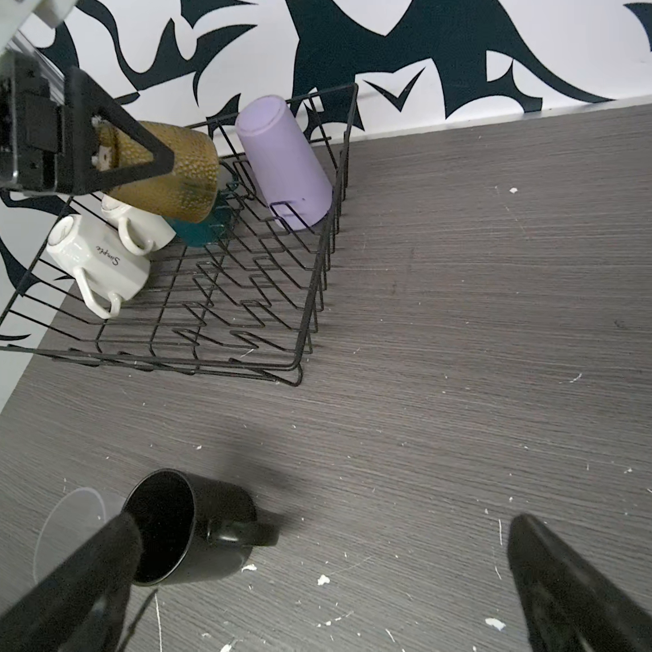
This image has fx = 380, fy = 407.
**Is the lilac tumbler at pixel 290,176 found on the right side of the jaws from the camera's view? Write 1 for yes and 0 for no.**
0

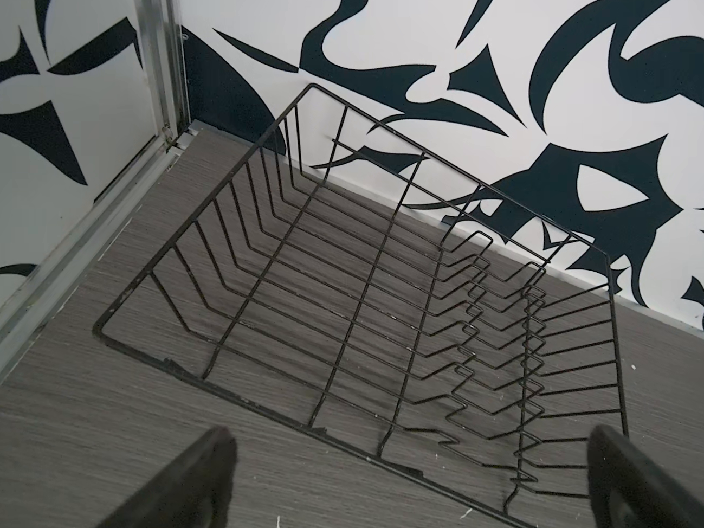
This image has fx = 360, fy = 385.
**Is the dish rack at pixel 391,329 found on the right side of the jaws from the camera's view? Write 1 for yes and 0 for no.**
0

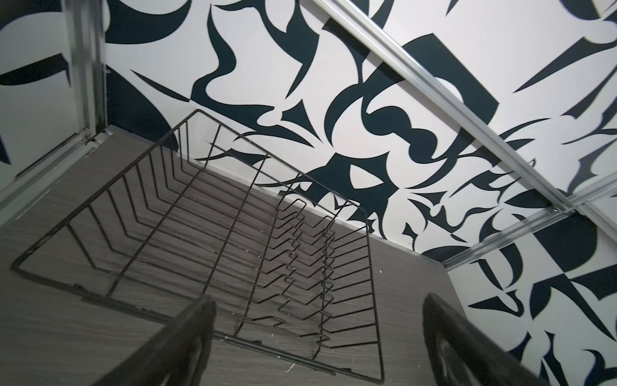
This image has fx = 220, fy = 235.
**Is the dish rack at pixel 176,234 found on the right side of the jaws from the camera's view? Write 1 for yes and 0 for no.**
0

